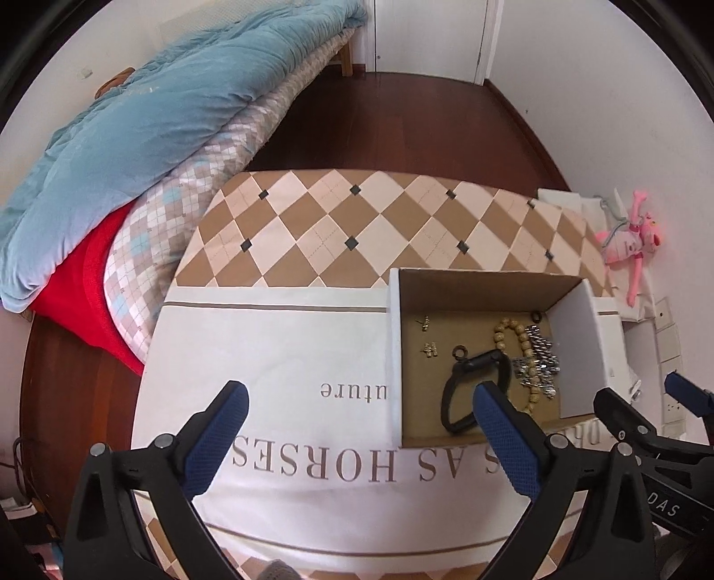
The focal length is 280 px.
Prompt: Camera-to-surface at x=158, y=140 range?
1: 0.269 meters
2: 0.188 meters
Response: 1

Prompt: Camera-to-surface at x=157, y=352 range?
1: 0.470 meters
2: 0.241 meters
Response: 2

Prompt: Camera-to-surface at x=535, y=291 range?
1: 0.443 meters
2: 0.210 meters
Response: 2

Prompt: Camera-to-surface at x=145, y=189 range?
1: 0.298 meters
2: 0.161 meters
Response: 1

